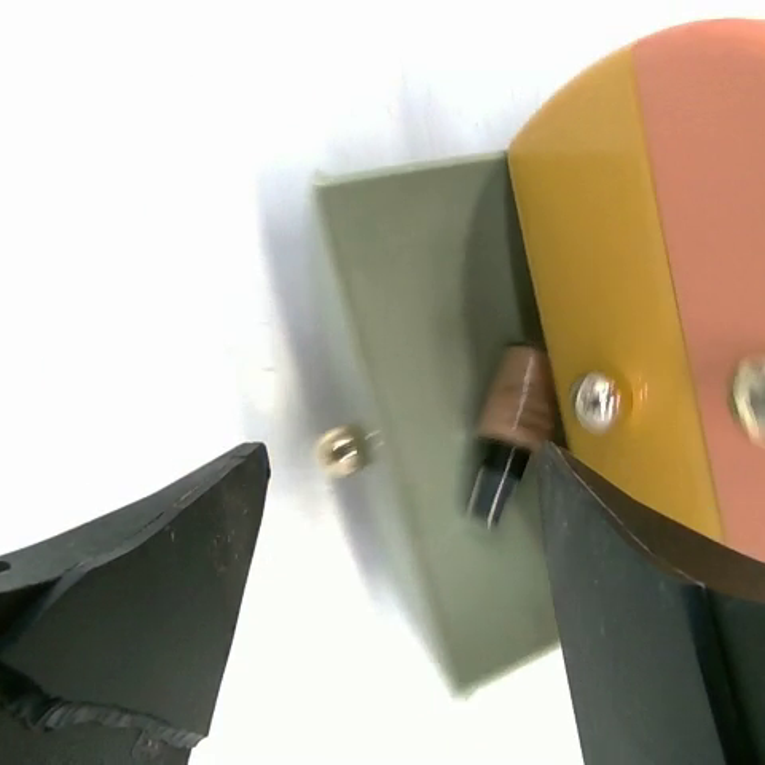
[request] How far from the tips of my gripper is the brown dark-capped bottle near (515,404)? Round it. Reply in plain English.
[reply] That's about 5 inches.
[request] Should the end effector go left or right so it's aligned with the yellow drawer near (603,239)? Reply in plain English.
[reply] Right, no doubt.
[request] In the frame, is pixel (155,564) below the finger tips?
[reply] Yes.
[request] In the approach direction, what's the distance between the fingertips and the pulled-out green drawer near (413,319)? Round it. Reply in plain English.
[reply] Roughly 5 inches ahead of the tips.
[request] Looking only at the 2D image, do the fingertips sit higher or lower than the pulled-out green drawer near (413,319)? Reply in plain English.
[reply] The fingertips are lower in the 2D image.
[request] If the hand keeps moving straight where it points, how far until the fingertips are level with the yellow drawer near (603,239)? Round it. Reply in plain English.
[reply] Approx. 4 inches.
